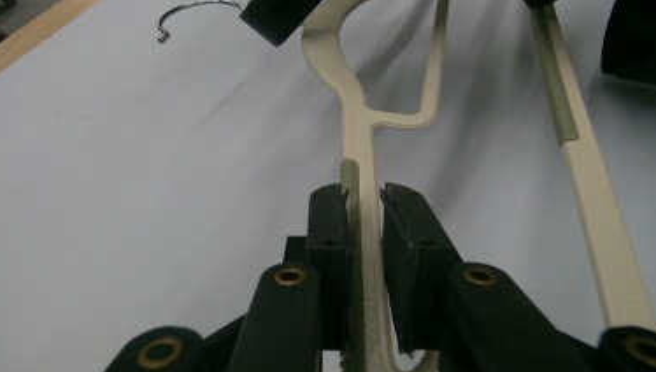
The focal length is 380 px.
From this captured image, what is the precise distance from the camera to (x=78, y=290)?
20.3 cm

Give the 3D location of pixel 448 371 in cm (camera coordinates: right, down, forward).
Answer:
(2.3, 3.6, 7.3)

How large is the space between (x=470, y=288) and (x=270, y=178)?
169 mm

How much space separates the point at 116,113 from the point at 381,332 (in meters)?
0.267

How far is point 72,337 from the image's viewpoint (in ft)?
0.620

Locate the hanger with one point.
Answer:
(365, 134)

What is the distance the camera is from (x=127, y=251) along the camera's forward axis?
21.1cm

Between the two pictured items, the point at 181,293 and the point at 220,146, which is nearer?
the point at 181,293

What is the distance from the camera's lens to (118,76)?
0.976 ft

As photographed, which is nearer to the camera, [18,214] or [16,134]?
[18,214]

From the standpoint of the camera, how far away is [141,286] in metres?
0.199

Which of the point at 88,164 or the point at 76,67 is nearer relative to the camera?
the point at 88,164

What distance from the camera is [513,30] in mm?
256

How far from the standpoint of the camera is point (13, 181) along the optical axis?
255mm

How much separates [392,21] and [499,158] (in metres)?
0.136

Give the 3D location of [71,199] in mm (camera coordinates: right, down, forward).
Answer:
(-164, 8, 238)

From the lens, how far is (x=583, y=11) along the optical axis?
25.5 centimetres

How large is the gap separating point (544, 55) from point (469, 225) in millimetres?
83
